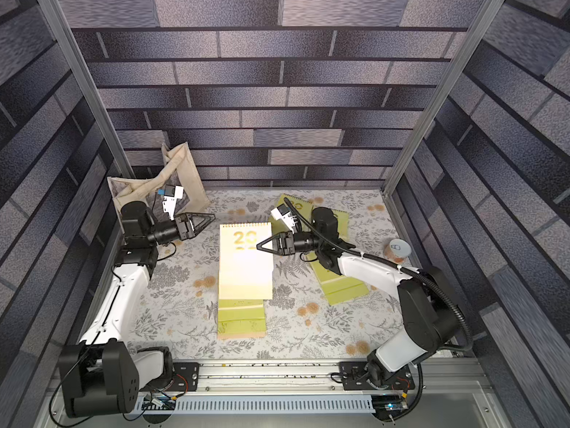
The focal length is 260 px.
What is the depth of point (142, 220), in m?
0.60
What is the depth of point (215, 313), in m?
0.87
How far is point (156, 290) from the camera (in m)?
0.93
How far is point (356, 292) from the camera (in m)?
0.92
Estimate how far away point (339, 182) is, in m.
1.27
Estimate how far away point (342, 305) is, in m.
0.89
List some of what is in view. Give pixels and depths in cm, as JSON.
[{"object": "aluminium base rail", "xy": [218, 379], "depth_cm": 76.9}]
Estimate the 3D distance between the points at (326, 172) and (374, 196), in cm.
24.5
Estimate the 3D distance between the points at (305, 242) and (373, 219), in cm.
55.1
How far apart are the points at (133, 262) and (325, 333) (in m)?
0.62
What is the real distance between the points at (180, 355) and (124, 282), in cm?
40.7
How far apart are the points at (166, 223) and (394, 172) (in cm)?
101.3
